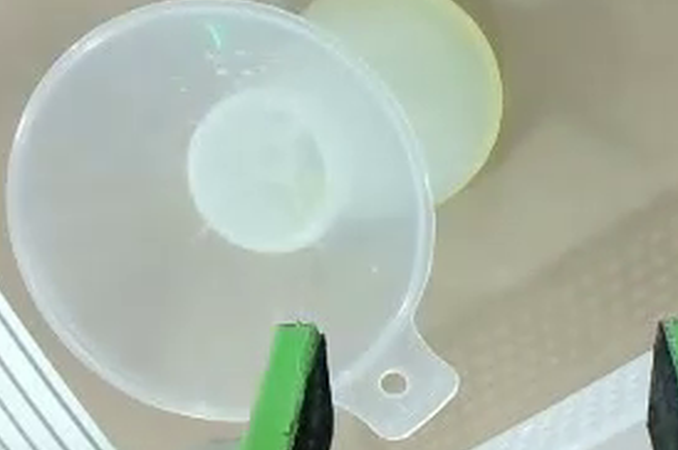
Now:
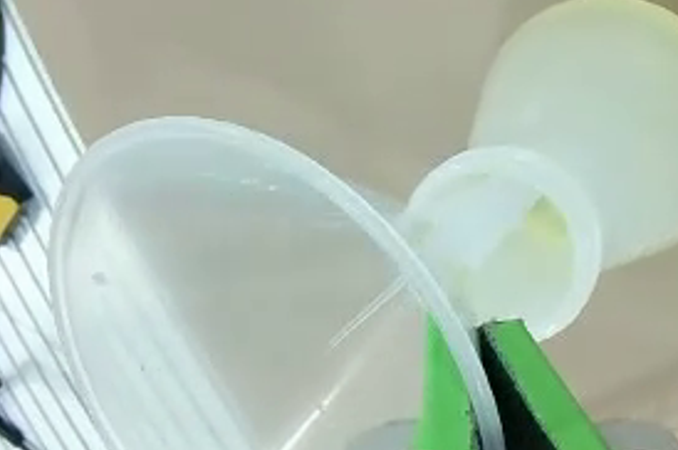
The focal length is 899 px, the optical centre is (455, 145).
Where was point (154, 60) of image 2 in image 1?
out of view
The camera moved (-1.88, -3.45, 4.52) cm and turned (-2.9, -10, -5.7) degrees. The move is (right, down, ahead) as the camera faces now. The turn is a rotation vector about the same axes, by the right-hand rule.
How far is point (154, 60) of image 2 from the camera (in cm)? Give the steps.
Match in image 1: out of view, so can't triangulate
Depth by eye ≈ 42.9 cm
